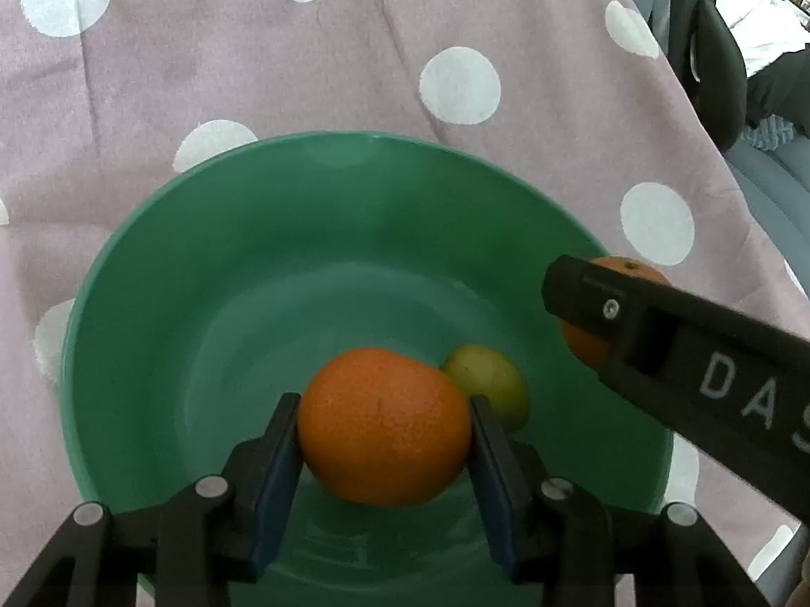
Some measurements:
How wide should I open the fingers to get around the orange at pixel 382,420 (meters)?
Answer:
About 0.043 m
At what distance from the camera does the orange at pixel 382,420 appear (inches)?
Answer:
About 3.7 in
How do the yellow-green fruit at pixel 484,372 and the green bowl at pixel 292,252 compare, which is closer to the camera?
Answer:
The yellow-green fruit
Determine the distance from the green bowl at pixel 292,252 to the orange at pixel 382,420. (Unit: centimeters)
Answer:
About 14.0 cm
